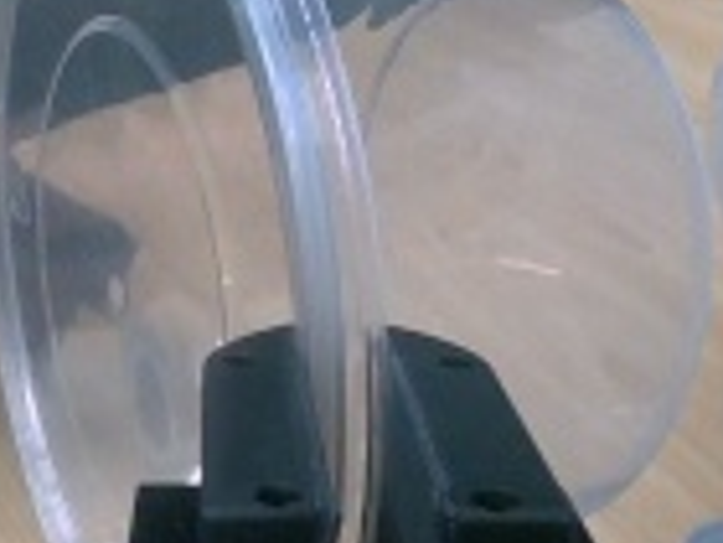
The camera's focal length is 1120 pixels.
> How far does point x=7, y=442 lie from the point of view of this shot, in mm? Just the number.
360
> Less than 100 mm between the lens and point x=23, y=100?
No
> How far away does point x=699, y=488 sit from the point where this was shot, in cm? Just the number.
33.4
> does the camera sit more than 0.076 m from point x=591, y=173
Yes
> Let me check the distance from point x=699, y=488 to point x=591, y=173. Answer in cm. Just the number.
19.4
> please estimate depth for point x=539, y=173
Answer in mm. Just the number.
165
